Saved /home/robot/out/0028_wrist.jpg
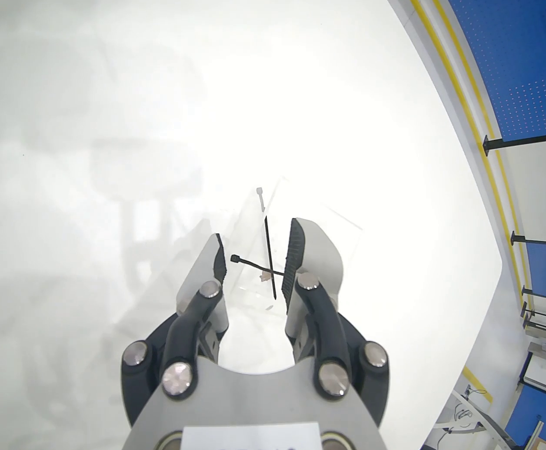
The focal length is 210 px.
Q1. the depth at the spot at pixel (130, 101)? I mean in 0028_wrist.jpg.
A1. 13.7 cm

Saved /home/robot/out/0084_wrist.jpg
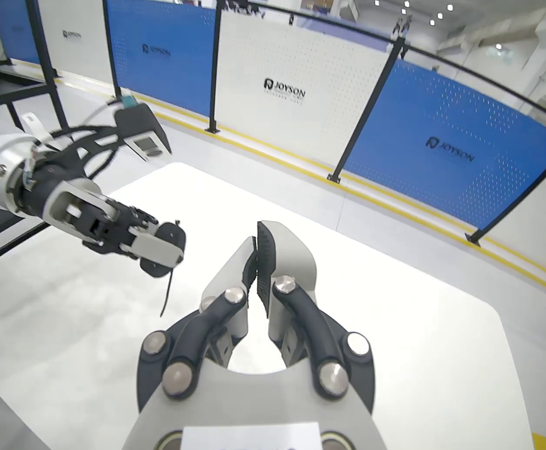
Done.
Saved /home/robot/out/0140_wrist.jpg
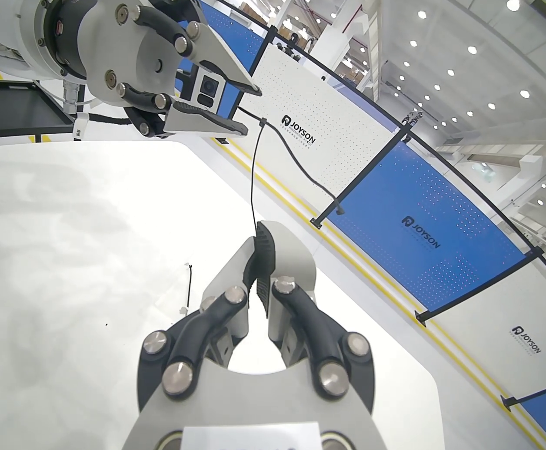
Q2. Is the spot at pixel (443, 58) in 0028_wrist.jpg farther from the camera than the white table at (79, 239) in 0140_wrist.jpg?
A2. yes

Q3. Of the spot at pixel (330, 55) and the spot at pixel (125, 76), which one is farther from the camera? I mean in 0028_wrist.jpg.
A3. the spot at pixel (330, 55)

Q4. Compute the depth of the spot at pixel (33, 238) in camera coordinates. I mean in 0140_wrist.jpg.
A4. 24.3 cm

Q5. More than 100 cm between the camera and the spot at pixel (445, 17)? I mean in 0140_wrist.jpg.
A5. yes

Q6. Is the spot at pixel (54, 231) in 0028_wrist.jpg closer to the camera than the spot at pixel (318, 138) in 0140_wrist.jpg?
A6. yes

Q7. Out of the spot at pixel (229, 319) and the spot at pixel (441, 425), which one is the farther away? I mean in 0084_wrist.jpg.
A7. the spot at pixel (441, 425)

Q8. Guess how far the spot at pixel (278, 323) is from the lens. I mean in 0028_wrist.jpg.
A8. 20.6 cm

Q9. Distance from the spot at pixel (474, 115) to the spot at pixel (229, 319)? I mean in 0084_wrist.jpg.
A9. 165.2 cm

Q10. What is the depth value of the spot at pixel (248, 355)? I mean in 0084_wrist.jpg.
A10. 31.5 cm

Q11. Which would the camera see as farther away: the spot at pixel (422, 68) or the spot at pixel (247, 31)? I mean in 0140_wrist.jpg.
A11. the spot at pixel (422, 68)

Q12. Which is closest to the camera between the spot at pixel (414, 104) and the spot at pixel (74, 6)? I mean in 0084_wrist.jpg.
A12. the spot at pixel (414, 104)

